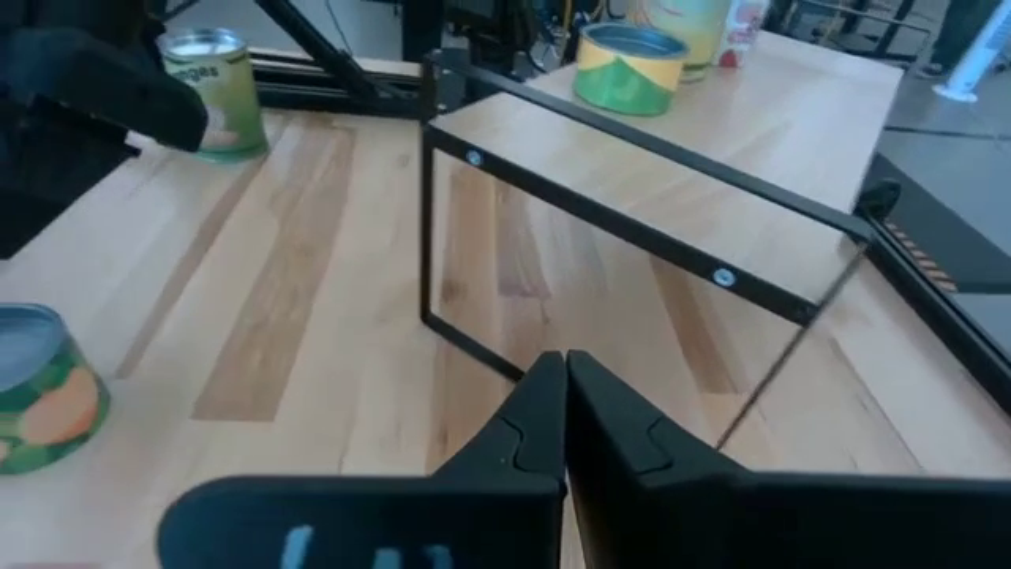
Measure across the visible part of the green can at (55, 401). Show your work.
True size ≈ 7.5 cm
Edge pixels: (55, 312), (55, 460)
Size in pixels = 460 − 312 = 148 px
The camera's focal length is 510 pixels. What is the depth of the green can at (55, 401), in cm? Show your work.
Distance = focal length × true size / size in pixels = 510 × 7.5 / 148 = 25.8 cm
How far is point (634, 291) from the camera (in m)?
0.410
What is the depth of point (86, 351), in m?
0.311
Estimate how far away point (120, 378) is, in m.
0.300
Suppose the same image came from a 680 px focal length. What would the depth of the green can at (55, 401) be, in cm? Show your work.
Distance = focal length × true size / size in pixels = 680 × 7.5 / 148 = 34.5 cm
